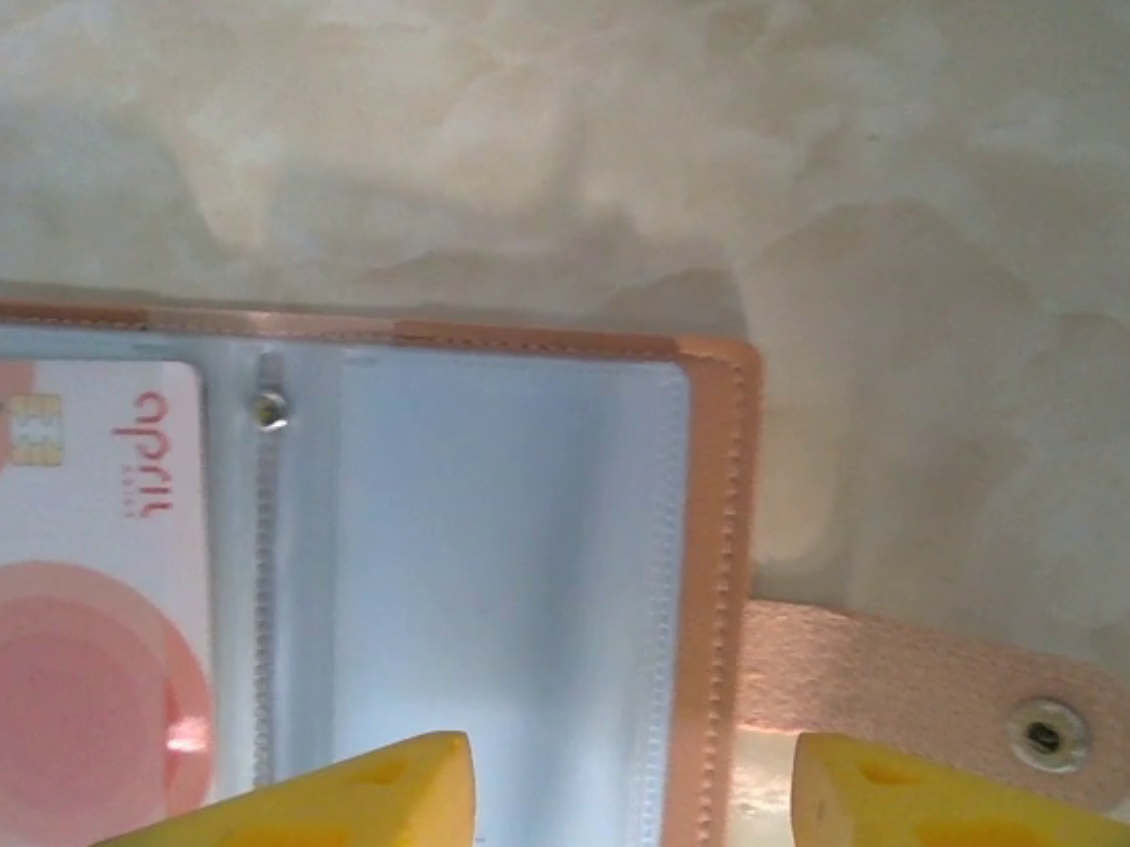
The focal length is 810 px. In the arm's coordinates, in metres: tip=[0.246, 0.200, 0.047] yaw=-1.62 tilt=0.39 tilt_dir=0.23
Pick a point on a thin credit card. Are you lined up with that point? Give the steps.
Thin credit card: pixel (92, 531)
Spot straight below the gripper: (660, 667)
Offset right in the picture ~ -0.091 m
Offset up in the picture ~ 0.024 m
Picture right, in the arm's axes = (cos(yaw), sin(yaw)) = (cos(-1.62), sin(-1.62)) = (-0.049, -0.999)
Picture up, in the arm's axes = (-sin(yaw), cos(yaw)) = (0.999, -0.049)
Move = offset right * picture right + offset up * picture up = -0.091 * (-0.049, -0.999) + 0.024 * (0.999, -0.049) = (0.028, 0.090) m
New position = tip + move = (0.246, 0.200) + (0.028, 0.090) = (0.274, 0.290) m
Distance to move = sqrt(0.028**2 + 0.090**2) = 0.094 m
Lined up (within 0.02 m)? 0.094 >= 0.02, so no
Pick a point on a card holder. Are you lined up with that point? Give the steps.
Card holder: pixel (478, 531)
Spot straight below the gripper: (660, 667)
Offset right in the picture ~ -0.029 m
Offset up in the picture ~ 0.023 m
Picture right, in the arm's axes = (cos(yaw), sin(yaw)) = (cos(-1.62), sin(-1.62)) = (-0.049, -0.999)
Picture up, in the arm's axes = (-sin(yaw), cos(yaw)) = (0.999, -0.049)
Move = offset right * picture right + offset up * picture up = -0.029 * (-0.049, -0.999) + 0.023 * (0.999, -0.049) = (0.024, 0.028) m
New position = tip + move = (0.246, 0.200) + (0.024, 0.028) = (0.270, 0.228) m
Distance to move = sqrt(0.024**2 + 0.028**2) = 0.037 m
Lined up (within 0.02 m)? 0.037 >= 0.02, so no
